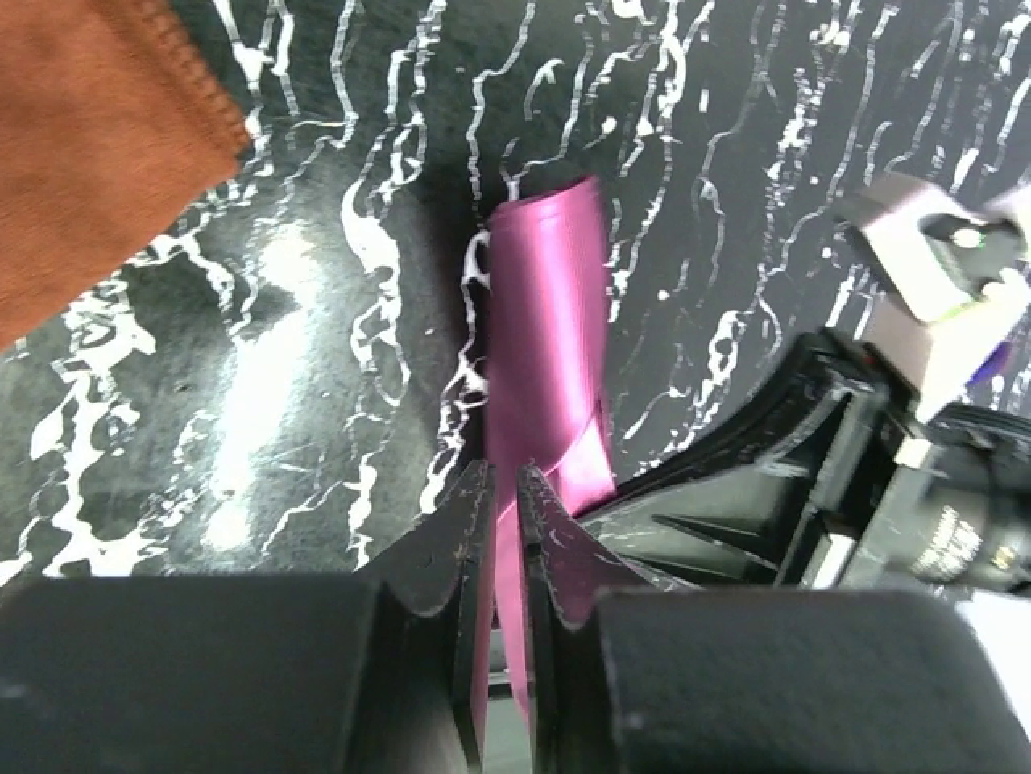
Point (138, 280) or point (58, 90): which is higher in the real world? point (58, 90)
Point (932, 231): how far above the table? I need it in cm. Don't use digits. fourteen centimetres
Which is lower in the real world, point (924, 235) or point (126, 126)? point (126, 126)
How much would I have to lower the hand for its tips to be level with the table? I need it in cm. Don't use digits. twelve centimetres
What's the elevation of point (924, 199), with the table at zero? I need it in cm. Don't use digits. fourteen centimetres
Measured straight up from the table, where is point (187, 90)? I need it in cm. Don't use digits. three centimetres
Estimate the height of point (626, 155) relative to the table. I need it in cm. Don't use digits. zero centimetres
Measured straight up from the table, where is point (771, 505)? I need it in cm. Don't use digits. eleven centimetres
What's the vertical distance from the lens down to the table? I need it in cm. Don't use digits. twenty-four centimetres
